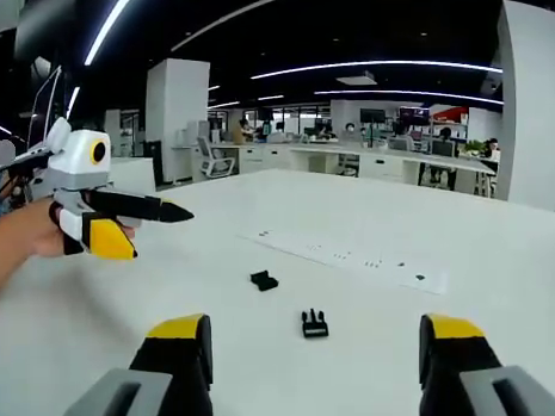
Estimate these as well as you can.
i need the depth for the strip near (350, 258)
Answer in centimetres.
I'd say 32.1 cm.
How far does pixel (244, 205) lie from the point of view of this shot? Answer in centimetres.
Close to 57.1 cm.
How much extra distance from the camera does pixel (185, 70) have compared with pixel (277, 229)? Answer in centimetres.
369.8 cm.
